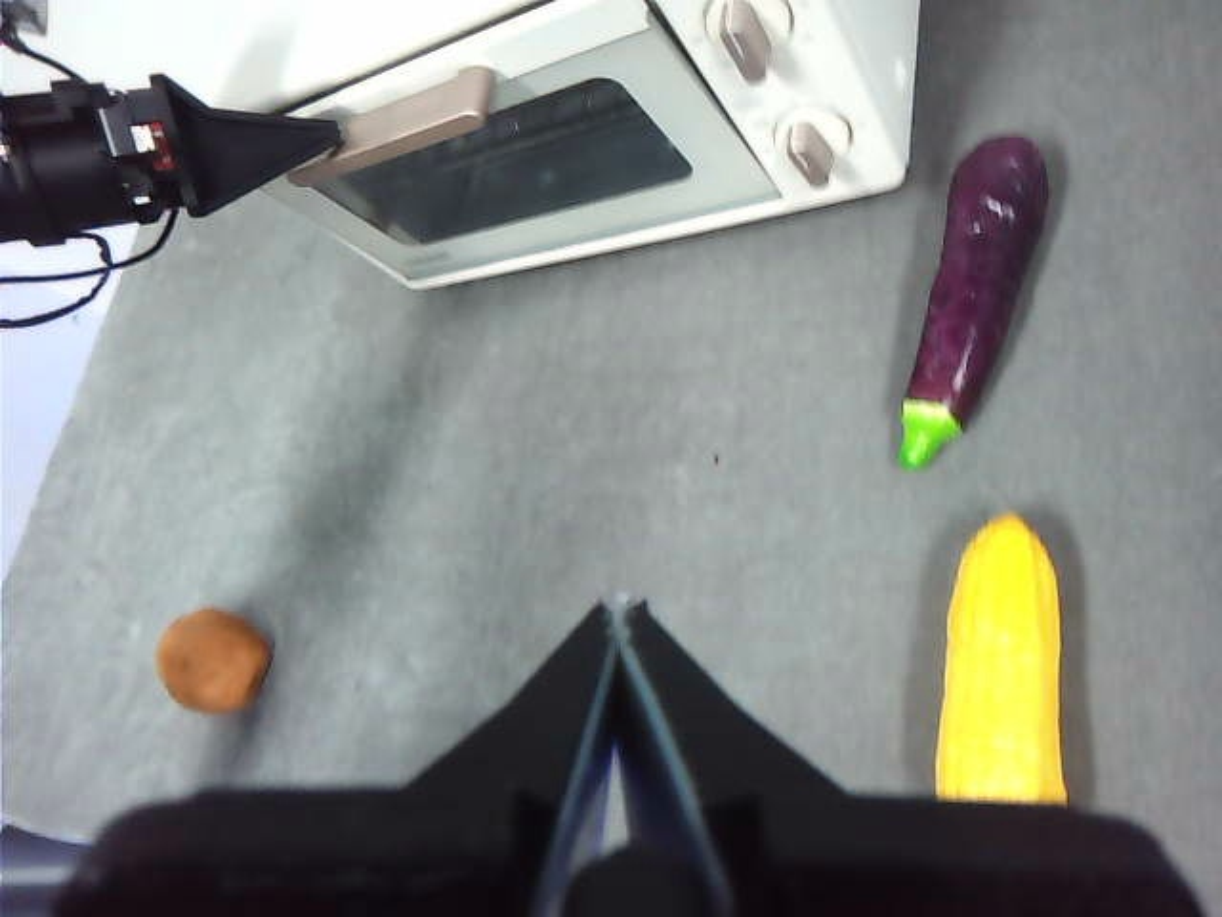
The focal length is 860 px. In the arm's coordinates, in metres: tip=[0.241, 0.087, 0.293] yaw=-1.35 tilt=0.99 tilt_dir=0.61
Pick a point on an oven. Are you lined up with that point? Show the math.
Oven: pixel (575, 132)
Spot straight below the gripper: (971, 826)
Gap right in the image ≈ -0.114 m
Gap up in the image ≈ 0.326 m
Image right, in the arm's axes = (cos(yaw), sin(yaw)) = (cos(-1.35), sin(-1.35)) = (0.219, -0.976)
Image up, in the arm's axes = (-sin(yaw), cos(yaw)) = (0.976, 0.219)
Move = gap right × image right + gap up × image up = -0.114 × (0.219, -0.976) + 0.326 × (0.976, 0.219) = (0.293, 0.183) m
Goal = tip + move = (0.241, 0.087) + (0.293, 0.183) = (0.534, 0.270) m
Distance to move = √(0.293² + 0.183²) = 0.345 m
Lined up (within 0.02 m)? 0.345 ≥ 0.02, so no
